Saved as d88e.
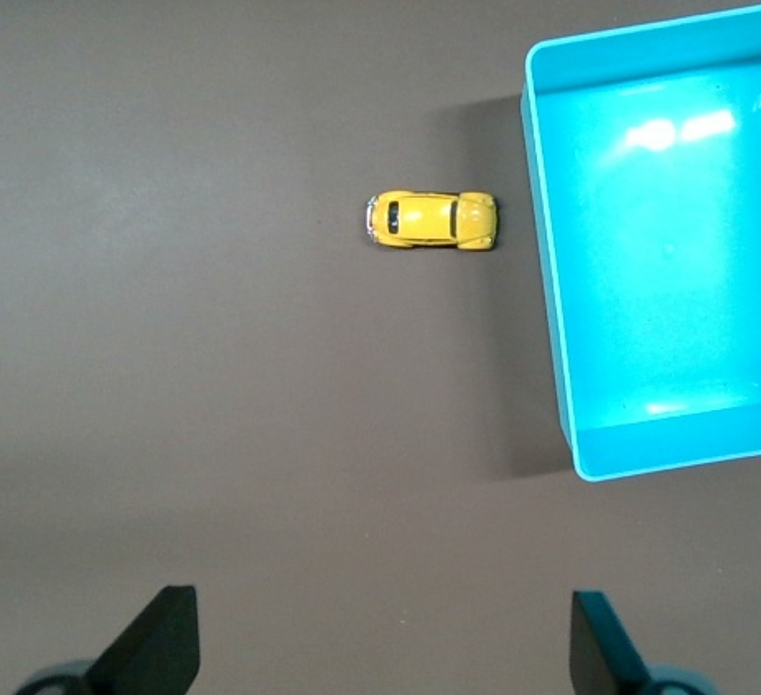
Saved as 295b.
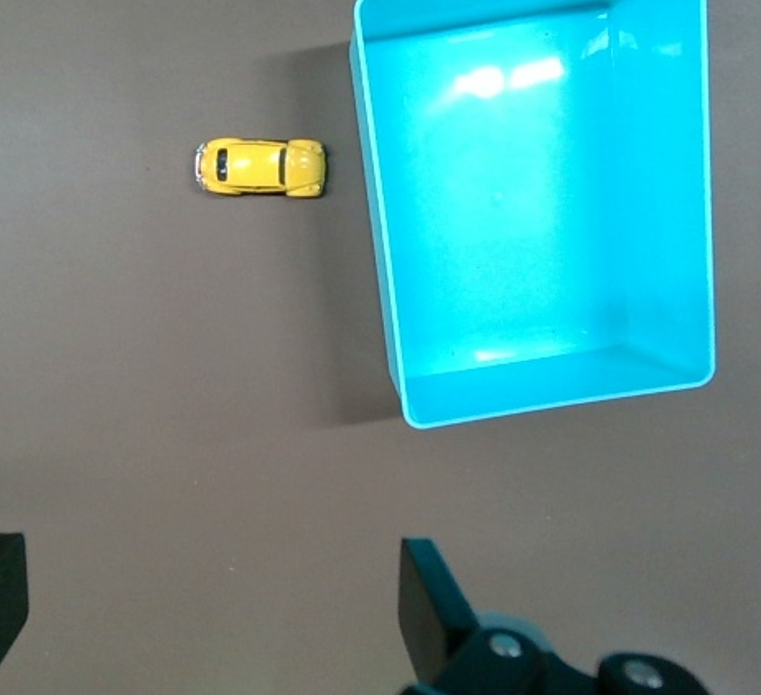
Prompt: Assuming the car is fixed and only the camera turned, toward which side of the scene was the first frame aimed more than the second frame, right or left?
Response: left

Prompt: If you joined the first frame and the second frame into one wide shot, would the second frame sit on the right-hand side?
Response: yes

